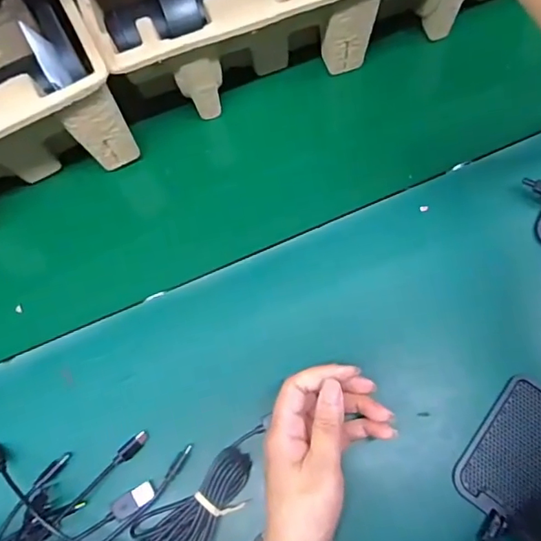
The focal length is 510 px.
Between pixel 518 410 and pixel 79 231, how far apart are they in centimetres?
41.6

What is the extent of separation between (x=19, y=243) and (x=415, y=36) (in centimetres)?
42.1

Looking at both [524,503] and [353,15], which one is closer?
[524,503]

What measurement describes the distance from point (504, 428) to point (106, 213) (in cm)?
39.6

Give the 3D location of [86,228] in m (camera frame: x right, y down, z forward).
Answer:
(-0.176, -0.040, 0.506)

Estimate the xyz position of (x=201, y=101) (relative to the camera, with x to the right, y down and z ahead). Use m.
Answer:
(-0.058, -0.144, 0.441)

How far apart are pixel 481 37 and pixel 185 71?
0.900 feet

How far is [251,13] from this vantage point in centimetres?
36.5

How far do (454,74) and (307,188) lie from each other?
179mm

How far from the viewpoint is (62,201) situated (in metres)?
0.494

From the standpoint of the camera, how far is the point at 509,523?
0.337 metres

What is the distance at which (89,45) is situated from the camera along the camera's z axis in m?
0.356

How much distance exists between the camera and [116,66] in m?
0.356

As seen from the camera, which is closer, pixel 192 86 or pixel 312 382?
pixel 312 382

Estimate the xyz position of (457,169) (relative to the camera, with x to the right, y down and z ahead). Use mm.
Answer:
(164, -89, 439)

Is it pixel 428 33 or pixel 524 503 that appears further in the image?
pixel 428 33

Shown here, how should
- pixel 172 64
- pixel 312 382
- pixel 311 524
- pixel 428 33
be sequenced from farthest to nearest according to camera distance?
pixel 428 33
pixel 172 64
pixel 312 382
pixel 311 524

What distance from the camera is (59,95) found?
1.152 ft

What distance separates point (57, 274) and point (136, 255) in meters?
0.076

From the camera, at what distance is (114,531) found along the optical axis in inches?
13.70

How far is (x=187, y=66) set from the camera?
400mm

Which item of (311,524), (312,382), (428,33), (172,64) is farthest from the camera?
(428,33)

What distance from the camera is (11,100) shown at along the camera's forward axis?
1.145ft
